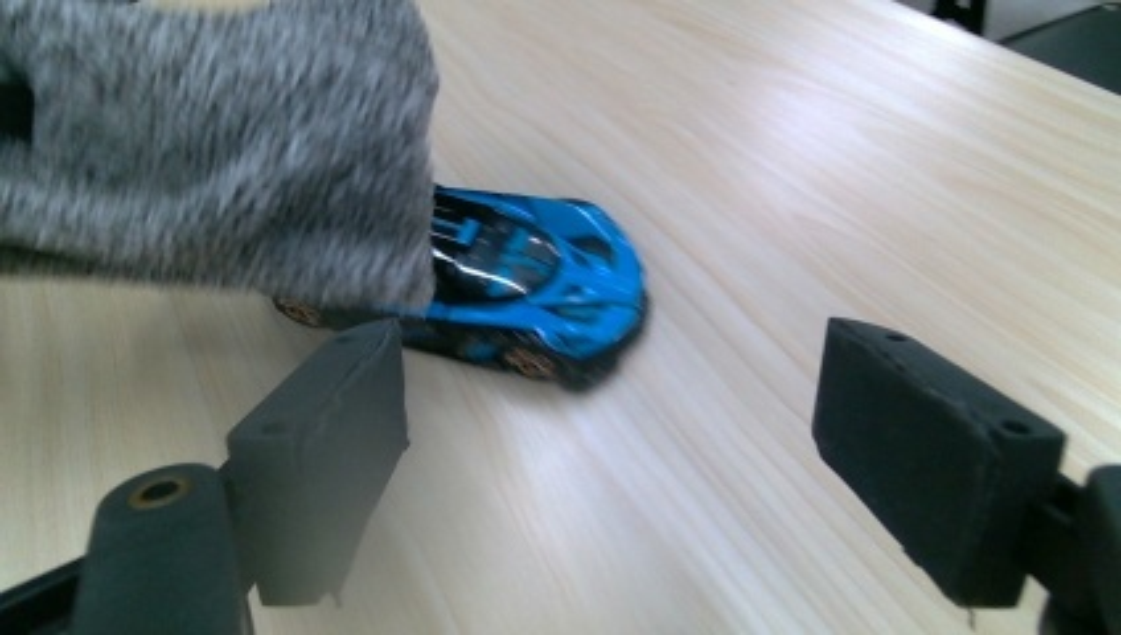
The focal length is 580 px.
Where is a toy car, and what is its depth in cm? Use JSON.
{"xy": [535, 313], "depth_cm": 18.6}
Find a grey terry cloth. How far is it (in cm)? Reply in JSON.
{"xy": [215, 157], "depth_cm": 11.9}
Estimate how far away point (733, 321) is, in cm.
20.8
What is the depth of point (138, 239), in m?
0.12
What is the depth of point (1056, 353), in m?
0.19
